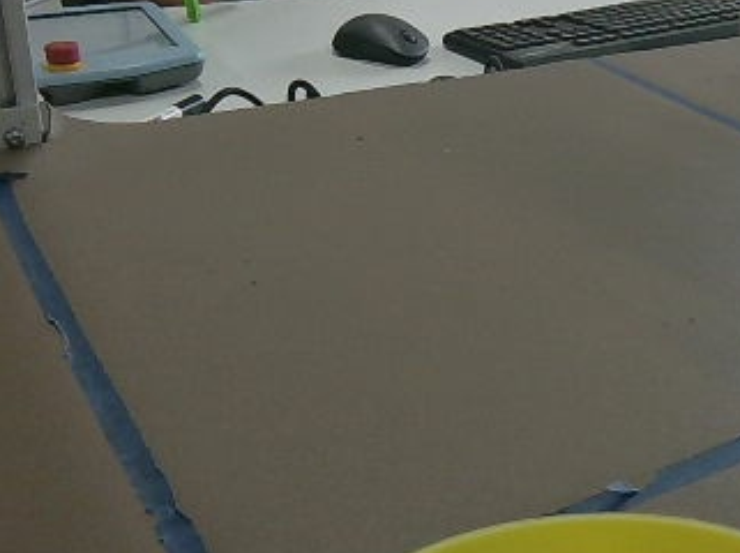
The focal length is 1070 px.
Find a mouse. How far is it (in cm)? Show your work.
Location: (383, 40)
Edge pixels: (336, 32), (427, 45)
Span in pixels = sqrt((427 - 336)**2 + (45 - 32)**2) = 92 px
Real span ~ 9.5 cm
Depth = focal length * real span / span in pixels = 1070 * 9.5 / 92 = 110.5 cm
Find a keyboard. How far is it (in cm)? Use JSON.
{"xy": [695, 17], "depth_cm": 126.6}
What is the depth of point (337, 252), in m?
0.48
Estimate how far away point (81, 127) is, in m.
0.60
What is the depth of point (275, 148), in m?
0.59
